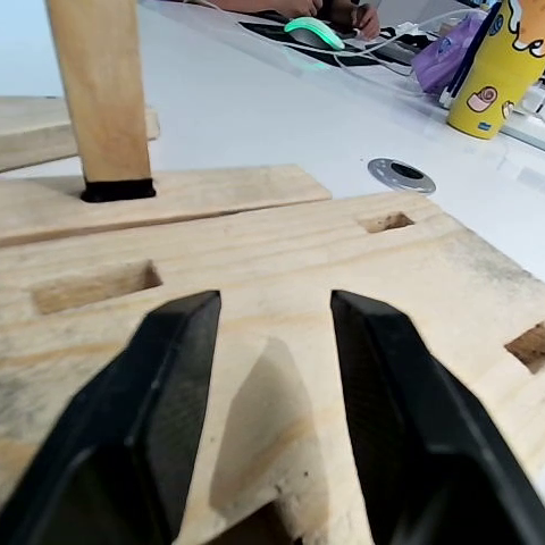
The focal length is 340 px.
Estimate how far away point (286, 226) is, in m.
0.16
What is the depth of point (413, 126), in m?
0.42
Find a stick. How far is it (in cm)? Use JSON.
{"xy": [100, 81], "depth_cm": 12.0}
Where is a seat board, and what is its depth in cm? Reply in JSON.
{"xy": [442, 260], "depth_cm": 16.5}
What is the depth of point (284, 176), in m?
0.20
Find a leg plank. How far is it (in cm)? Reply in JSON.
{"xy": [11, 210], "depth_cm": 12.6}
